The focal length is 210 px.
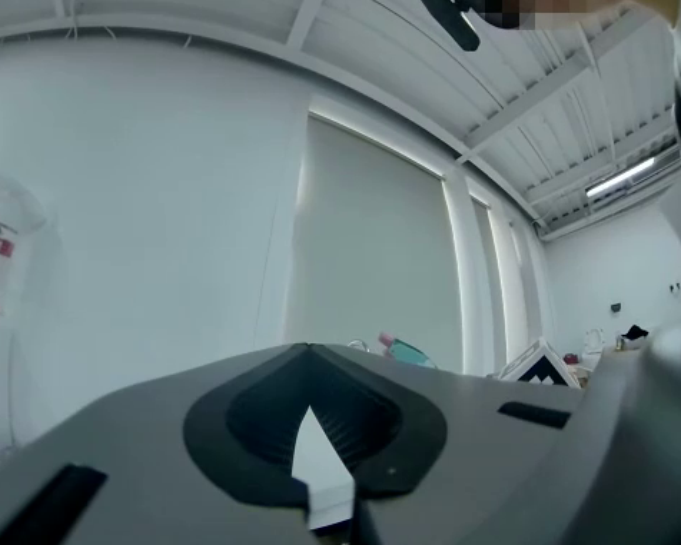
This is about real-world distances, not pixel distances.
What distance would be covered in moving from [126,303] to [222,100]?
44.03 inches

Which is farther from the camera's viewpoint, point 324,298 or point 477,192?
point 477,192

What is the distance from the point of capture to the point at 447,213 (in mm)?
1946

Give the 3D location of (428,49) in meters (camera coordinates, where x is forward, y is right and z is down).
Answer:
(1.048, 0.723, -1.606)

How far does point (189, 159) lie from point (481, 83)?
89.78 inches

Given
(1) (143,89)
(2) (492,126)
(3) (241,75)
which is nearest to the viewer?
(1) (143,89)

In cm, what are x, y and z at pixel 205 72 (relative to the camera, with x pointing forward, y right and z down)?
(80.5, -80.4, -120.2)

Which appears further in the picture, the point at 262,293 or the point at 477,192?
the point at 477,192

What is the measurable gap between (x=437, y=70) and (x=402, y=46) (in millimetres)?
364

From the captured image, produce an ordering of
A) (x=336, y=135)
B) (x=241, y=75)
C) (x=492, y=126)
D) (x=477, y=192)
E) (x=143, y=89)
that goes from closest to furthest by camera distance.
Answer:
(x=143, y=89) → (x=241, y=75) → (x=336, y=135) → (x=492, y=126) → (x=477, y=192)

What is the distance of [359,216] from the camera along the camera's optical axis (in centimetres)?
135.6

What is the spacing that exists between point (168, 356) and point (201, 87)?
1.364m

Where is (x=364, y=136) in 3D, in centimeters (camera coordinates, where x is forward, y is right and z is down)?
(155.2, 21.8, -110.5)

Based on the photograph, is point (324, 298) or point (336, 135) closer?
point (324, 298)

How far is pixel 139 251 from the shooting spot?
588mm

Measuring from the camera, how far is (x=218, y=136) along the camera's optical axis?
0.807 m

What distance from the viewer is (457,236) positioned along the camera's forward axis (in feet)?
6.267

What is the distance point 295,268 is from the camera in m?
1.069

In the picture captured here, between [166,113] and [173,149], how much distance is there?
25.8 centimetres

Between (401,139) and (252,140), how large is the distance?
129.6 centimetres

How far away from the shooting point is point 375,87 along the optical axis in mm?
1243

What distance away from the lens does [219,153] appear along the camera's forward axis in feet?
2.627

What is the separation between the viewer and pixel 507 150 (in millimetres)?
1975
